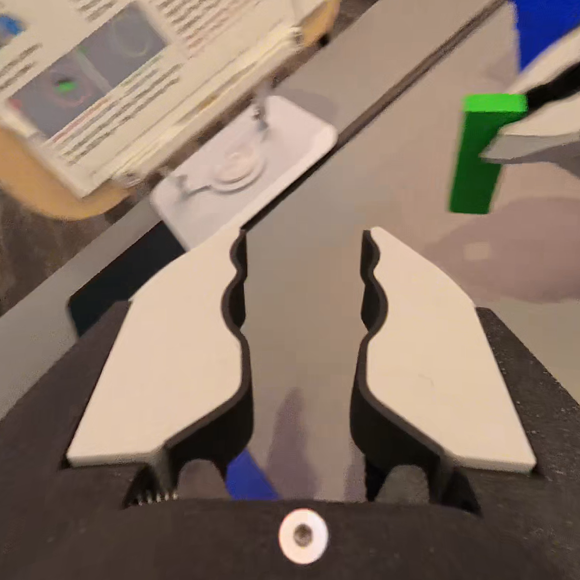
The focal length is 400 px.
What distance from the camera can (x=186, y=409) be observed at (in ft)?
0.23

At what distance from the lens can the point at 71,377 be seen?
78 millimetres

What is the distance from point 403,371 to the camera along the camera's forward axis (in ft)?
0.26

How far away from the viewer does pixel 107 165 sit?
33.6 centimetres

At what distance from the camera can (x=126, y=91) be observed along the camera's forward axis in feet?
1.04

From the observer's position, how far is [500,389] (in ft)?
0.24

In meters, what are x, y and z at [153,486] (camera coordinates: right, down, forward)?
(-0.021, 0.031, 0.068)

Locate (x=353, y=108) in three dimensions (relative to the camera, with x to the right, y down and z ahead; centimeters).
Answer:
(8.0, -22.7, 47.4)

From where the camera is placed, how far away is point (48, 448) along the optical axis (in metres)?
0.07

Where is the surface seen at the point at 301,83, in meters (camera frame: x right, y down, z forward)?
(0.018, -0.291, 0.534)

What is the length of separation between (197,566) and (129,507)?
1.5cm

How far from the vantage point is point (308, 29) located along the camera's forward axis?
1.153 feet

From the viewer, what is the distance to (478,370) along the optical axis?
0.08 m
